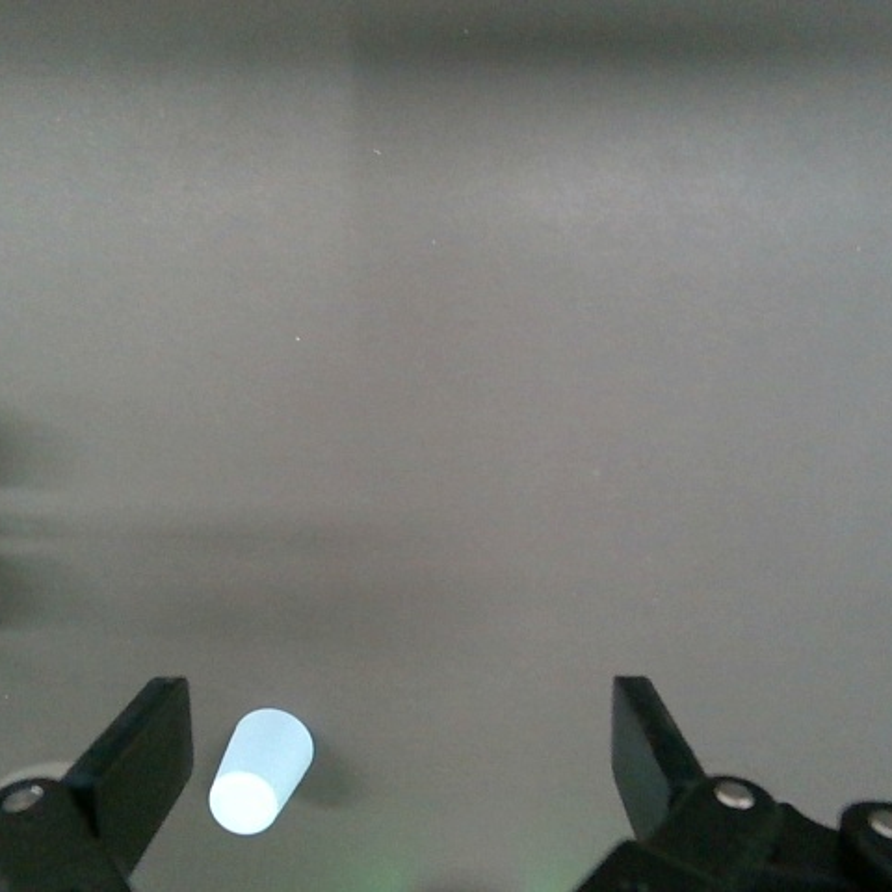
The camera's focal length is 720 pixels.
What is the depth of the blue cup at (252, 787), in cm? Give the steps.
Actual span ≈ 10.5 cm
Edges: (231, 831), (289, 714)
Span in pixels = √((289 − 231)² + (831 − 714)²) = 131 px
Distance from the camera = focal length × actual span ÷ span in pixels = 720 × 10.5 ÷ 131 = 57.7 cm
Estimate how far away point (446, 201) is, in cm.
55.9
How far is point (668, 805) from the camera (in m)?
0.112
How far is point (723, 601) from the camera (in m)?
0.606
